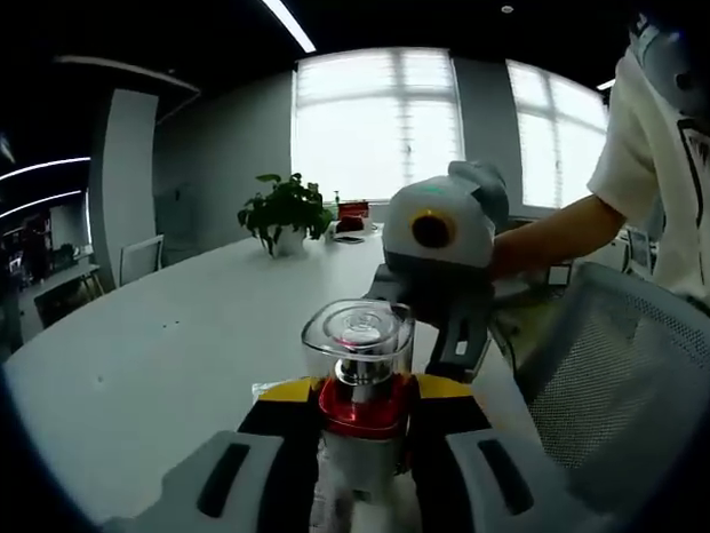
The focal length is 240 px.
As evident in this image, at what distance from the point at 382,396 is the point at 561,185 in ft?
10.00

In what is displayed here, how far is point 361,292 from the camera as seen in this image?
1.767ft

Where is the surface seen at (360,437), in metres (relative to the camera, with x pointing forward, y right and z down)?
(0.077, 0.002, 0.066)

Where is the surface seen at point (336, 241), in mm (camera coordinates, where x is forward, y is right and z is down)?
(1151, -88, -118)

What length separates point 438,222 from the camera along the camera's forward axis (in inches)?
5.22

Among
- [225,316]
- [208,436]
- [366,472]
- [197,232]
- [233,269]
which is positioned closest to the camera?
[366,472]

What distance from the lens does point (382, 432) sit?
0.08m

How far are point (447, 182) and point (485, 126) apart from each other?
8.320 ft

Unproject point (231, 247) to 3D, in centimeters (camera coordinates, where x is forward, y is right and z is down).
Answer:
(121.2, -68.5, -10.3)

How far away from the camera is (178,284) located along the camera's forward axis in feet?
2.08

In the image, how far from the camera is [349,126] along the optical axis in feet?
7.07

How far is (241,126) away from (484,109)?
2666 millimetres

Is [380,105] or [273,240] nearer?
[273,240]

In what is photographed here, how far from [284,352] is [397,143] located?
2.31 metres

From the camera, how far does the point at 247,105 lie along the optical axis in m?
2.16

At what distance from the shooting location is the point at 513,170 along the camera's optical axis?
76.52 inches

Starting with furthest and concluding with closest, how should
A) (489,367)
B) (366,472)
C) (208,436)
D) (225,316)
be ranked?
(225,316) > (489,367) > (208,436) > (366,472)

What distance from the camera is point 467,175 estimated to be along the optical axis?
14.8 cm

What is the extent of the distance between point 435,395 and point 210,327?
435 mm

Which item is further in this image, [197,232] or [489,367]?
[197,232]

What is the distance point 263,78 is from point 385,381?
3191 millimetres

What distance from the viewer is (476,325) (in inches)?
5.30

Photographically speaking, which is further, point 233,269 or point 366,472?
point 233,269
